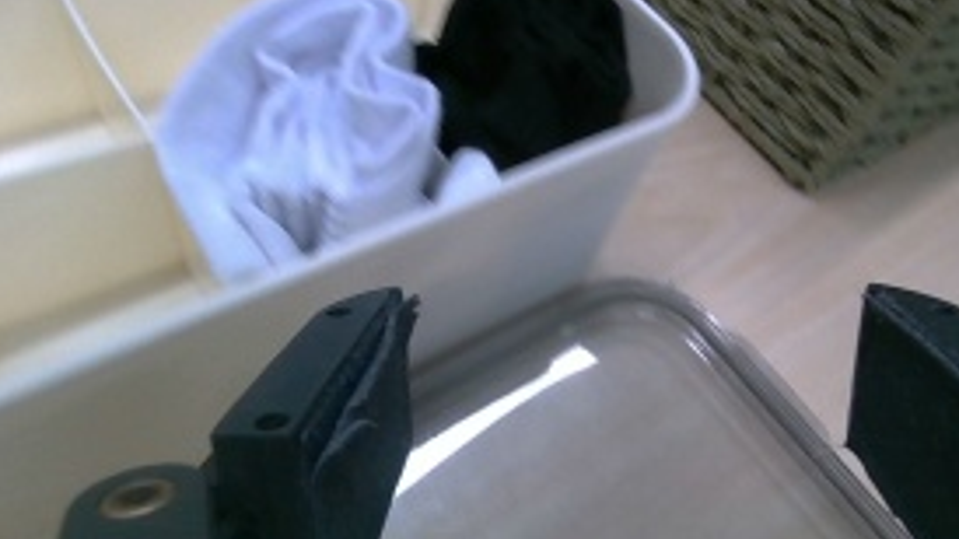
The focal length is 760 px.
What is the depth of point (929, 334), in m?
0.09
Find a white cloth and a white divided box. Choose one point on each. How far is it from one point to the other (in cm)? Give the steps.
White cloth: pixel (295, 134), depth ≈ 16.1 cm
White divided box: pixel (57, 334), depth ≈ 19.0 cm
Gap across the image ≈ 8.3 cm
Depth gap = 19.0 - 16.1 = 2.9 cm
Total distance = sqrt(gap across the image^2 + depth gap^2) = sqrt(8.3^2 + 2.9^2) = 8.8 cm
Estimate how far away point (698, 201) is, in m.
0.27
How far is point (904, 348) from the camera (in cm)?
8.8
